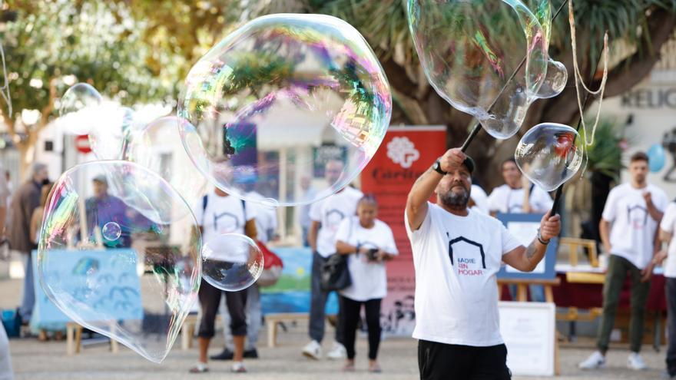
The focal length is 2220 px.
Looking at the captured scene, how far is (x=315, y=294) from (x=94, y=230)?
33.9ft

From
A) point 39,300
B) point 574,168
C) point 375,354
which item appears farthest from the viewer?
point 39,300

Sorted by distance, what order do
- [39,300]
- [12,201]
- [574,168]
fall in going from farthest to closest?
1. [12,201]
2. [39,300]
3. [574,168]

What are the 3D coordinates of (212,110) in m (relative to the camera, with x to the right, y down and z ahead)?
(-0.58, -0.37, 10.27)

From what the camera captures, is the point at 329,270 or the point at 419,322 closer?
the point at 419,322

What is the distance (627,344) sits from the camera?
23.8 m

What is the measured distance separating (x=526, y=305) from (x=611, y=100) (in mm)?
31554

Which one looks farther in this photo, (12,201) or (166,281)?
(12,201)

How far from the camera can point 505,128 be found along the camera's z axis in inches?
377

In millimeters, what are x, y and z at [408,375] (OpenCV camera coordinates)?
(593, 1569, 18719)

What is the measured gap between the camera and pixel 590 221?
135 feet

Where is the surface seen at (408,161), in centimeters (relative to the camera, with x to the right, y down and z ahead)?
(76, -31, 2405)

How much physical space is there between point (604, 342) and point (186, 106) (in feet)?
33.1

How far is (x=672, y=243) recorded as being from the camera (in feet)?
60.4

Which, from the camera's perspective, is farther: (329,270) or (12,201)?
(12,201)

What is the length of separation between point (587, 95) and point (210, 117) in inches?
70.7

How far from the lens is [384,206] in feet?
79.3

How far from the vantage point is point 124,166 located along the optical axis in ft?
38.3

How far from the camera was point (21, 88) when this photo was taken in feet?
150

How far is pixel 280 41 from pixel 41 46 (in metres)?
33.9

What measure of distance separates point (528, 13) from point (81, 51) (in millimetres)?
38082

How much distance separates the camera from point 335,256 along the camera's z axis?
19.2 meters

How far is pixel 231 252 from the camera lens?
1277 cm
